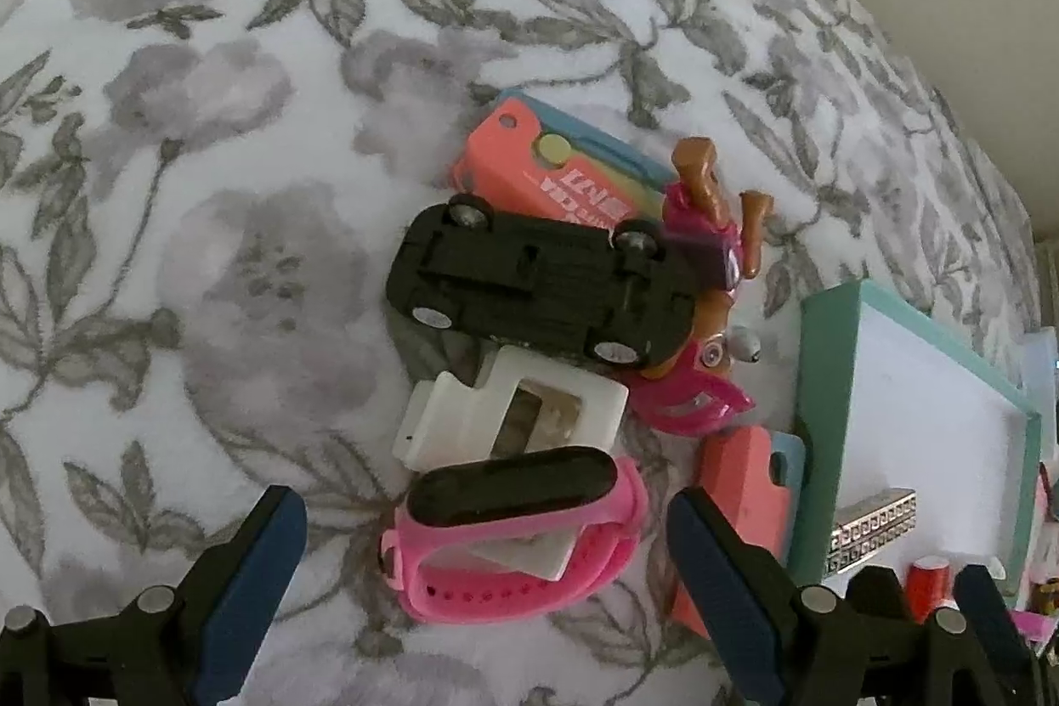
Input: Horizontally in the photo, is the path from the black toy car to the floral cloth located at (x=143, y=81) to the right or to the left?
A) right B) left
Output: B)
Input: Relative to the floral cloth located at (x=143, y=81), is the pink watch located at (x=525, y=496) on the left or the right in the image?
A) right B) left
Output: A)
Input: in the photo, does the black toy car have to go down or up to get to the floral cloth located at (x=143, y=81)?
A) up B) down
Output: A)
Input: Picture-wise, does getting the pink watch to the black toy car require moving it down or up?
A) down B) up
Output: B)
